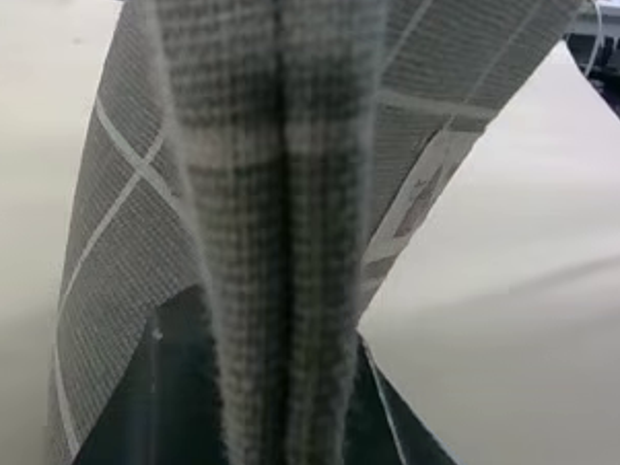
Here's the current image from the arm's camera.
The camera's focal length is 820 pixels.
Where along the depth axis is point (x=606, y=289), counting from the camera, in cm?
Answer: Approximately 27.0 centimetres.
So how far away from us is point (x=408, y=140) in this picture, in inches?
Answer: Maybe 4.6 inches.
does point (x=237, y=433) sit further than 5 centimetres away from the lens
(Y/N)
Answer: Y
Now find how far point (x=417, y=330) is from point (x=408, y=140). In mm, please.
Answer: roughly 118 millimetres
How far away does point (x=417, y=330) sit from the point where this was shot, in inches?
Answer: The depth is 9.0 inches.
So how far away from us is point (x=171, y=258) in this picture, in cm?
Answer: It's roughly 10.4 centimetres from the lens.
